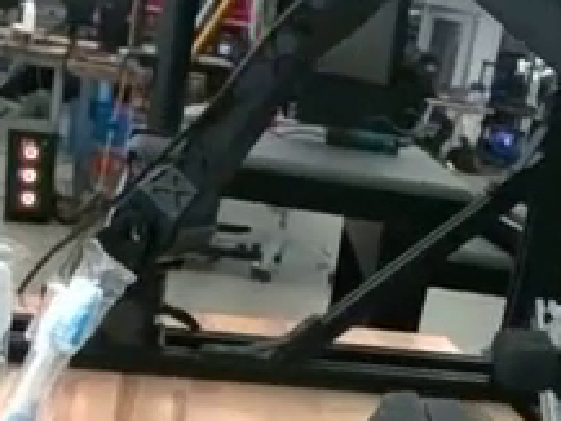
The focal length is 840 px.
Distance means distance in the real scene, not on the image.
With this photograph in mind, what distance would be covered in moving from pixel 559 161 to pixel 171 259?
34.7 cm

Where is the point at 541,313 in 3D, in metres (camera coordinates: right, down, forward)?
(0.241, 0.095, 0.748)

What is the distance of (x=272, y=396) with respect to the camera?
2.324 feet

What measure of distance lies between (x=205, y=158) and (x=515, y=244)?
29.8 centimetres

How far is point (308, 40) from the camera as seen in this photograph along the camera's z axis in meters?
0.622

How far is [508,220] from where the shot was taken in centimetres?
74.9

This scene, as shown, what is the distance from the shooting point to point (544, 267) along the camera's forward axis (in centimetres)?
74.5

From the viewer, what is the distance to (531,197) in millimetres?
730

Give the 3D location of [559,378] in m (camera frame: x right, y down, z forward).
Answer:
(0.198, 0.119, 0.570)

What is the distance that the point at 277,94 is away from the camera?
2.114 feet

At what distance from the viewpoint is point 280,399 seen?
70.5 cm

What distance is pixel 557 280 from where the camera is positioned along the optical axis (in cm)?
74.6

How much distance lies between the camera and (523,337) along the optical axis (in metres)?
0.582

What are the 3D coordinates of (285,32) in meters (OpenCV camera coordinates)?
(0.006, -0.128, 0.623)
